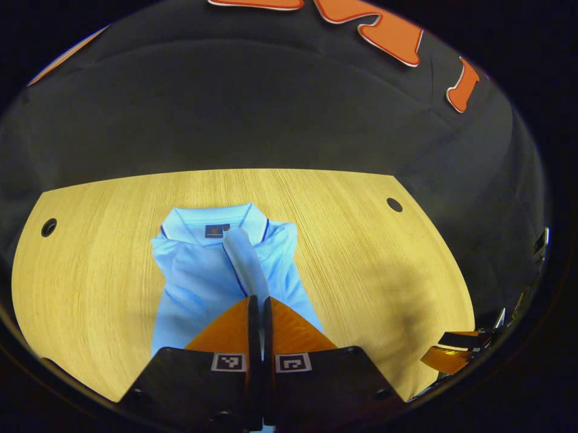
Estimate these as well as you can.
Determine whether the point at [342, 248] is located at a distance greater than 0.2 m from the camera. yes
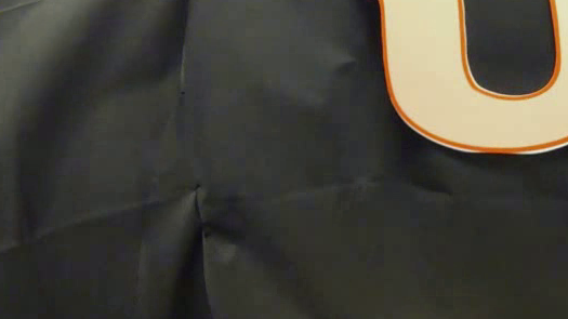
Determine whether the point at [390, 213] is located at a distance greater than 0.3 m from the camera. yes
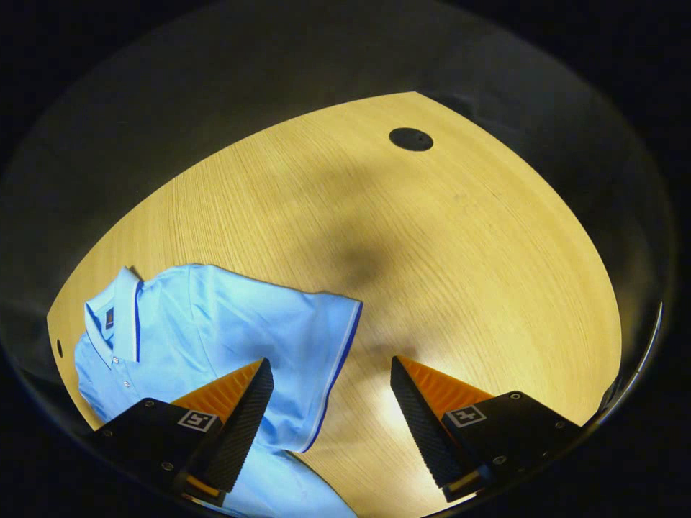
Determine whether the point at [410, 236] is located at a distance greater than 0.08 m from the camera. yes
